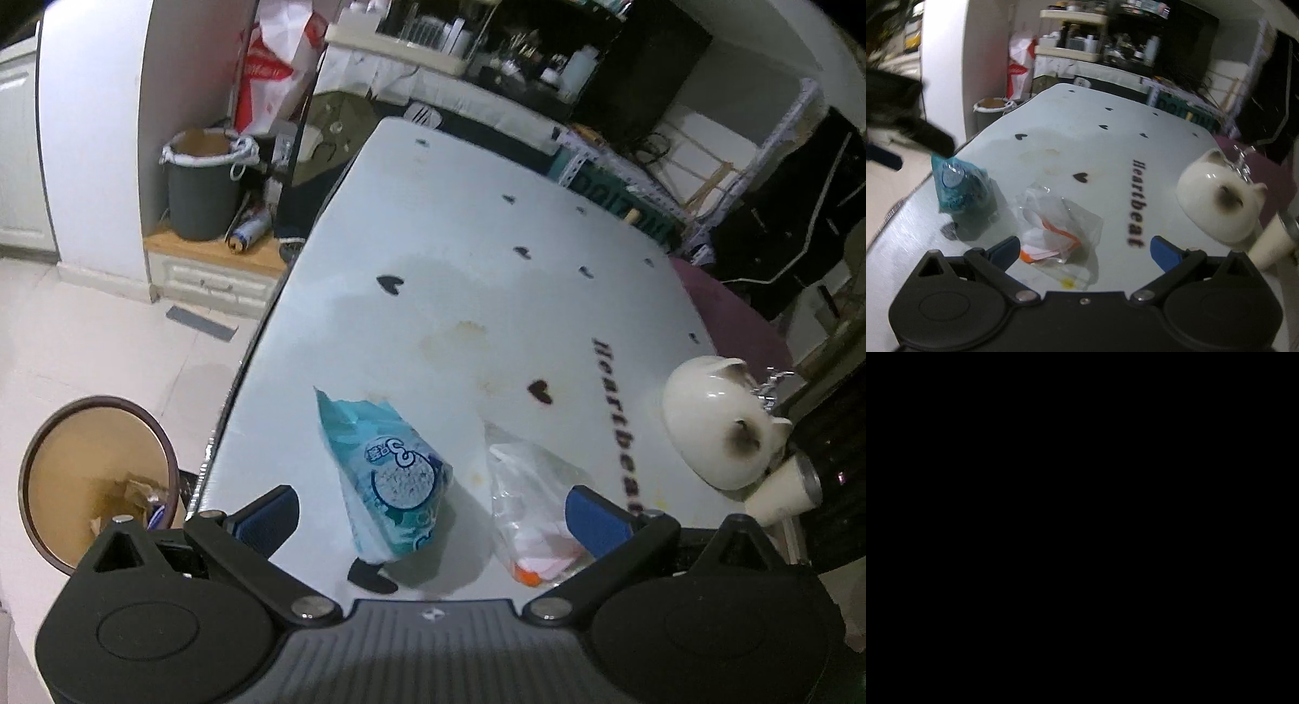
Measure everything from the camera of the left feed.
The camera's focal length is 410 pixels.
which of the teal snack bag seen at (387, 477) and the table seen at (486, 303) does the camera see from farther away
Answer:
The table is deeper.
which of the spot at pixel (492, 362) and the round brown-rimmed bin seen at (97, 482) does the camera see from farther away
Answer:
The round brown-rimmed bin seen at (97, 482) is deeper.
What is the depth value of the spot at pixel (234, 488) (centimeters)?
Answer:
Approximately 21.8 centimeters.
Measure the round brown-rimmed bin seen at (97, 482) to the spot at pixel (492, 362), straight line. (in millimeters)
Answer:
My estimate is 644 millimeters.
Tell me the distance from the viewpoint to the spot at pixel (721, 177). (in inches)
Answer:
28.1 inches from the camera.
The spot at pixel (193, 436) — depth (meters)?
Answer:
Somewhere near 0.918 meters.
